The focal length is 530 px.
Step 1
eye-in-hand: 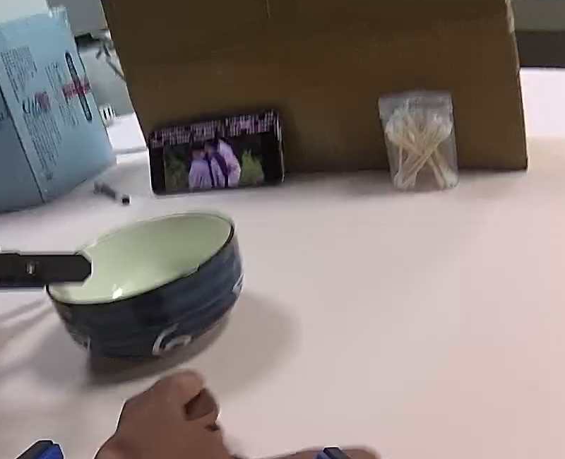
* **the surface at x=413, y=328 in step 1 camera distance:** 27.5 cm
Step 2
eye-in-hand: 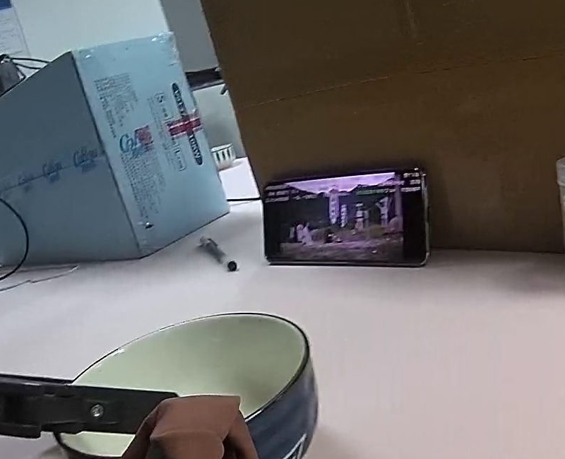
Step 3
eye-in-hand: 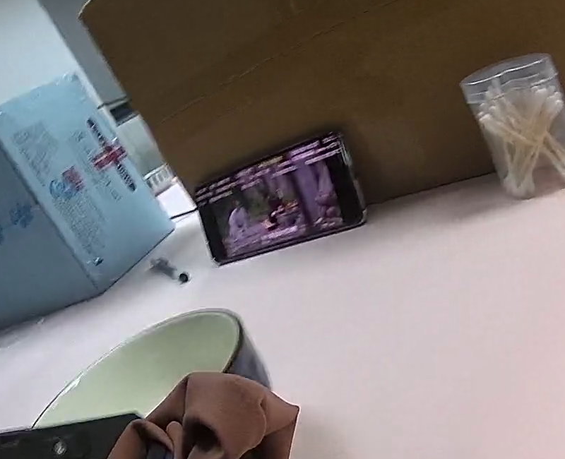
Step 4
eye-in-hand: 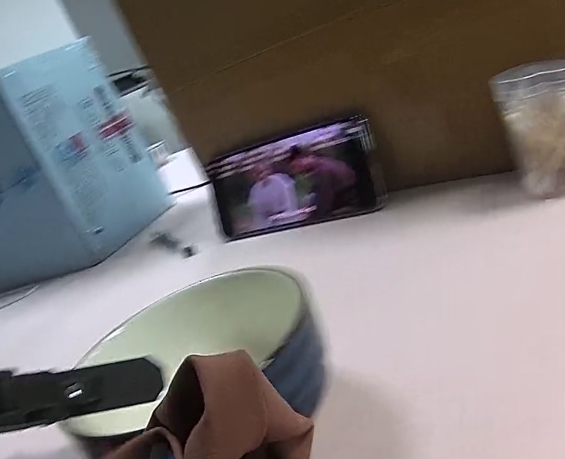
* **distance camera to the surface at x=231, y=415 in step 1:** 23.7 cm
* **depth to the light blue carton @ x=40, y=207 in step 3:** 60.0 cm
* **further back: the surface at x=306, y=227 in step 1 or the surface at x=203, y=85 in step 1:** the surface at x=203, y=85 in step 1
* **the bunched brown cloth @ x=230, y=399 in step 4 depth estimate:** 11.0 cm
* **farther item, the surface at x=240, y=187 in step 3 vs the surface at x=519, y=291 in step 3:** the surface at x=240, y=187 in step 3
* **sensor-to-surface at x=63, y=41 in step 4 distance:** 343.0 cm
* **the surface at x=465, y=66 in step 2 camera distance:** 36.1 cm
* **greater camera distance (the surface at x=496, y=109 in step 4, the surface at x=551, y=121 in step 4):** the surface at x=496, y=109 in step 4
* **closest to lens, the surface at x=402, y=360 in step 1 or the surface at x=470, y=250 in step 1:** the surface at x=402, y=360 in step 1
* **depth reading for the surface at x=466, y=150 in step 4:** 39.2 cm
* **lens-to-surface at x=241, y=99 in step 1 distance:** 54.2 cm
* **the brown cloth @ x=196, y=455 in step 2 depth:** 10.6 cm
